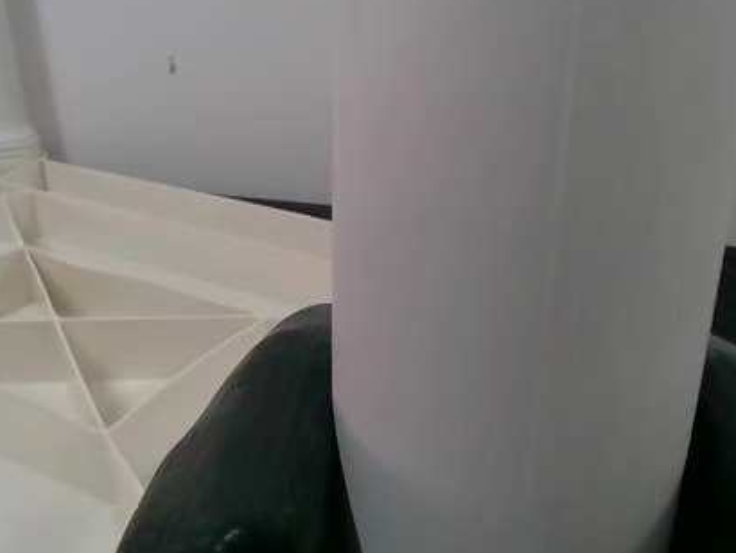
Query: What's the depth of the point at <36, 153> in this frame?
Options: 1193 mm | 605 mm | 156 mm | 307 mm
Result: 605 mm
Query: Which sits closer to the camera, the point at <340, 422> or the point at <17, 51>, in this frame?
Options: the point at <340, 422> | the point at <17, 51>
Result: the point at <340, 422>
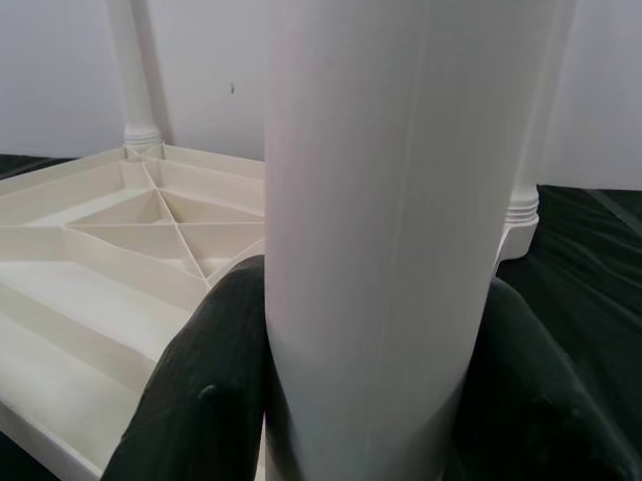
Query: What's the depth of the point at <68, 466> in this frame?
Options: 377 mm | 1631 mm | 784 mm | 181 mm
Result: 181 mm
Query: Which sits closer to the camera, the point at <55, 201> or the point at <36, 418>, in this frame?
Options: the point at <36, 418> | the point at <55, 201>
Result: the point at <36, 418>
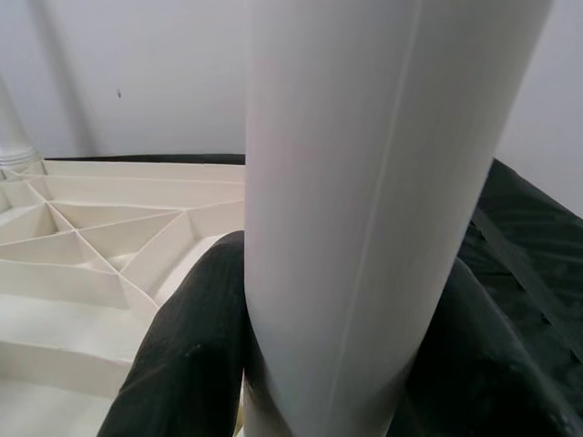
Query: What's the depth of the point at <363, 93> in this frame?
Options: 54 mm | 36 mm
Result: 54 mm
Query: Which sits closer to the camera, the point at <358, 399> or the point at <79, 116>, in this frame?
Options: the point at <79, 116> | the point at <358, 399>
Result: the point at <358, 399>
